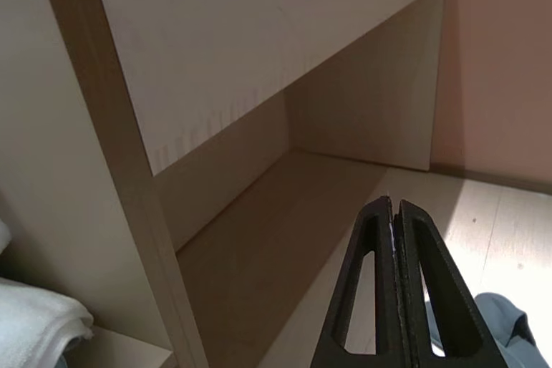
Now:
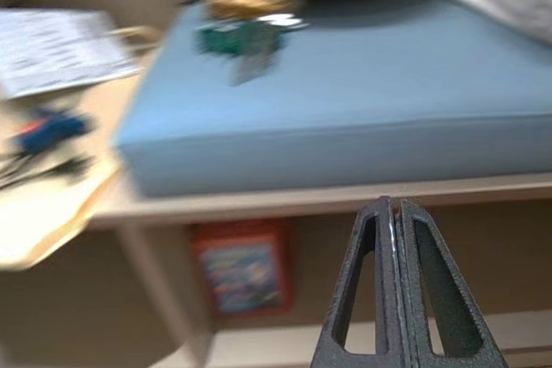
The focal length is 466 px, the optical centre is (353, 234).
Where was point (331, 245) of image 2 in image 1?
out of view
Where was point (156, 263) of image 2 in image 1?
out of view
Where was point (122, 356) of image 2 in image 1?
out of view
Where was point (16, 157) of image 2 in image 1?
out of view
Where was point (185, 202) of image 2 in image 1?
out of view
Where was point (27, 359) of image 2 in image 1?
out of view
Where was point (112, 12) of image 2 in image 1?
out of view
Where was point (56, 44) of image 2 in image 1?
out of view
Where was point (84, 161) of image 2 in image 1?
out of view
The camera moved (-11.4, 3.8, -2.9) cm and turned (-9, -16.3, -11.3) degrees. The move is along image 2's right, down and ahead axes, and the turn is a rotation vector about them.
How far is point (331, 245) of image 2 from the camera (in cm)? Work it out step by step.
In image 1: out of view, so can't triangulate
Depth by eye ≈ 96.0 cm
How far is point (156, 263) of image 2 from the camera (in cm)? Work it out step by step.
In image 1: out of view, so can't triangulate
Depth by eye ≈ 60.0 cm
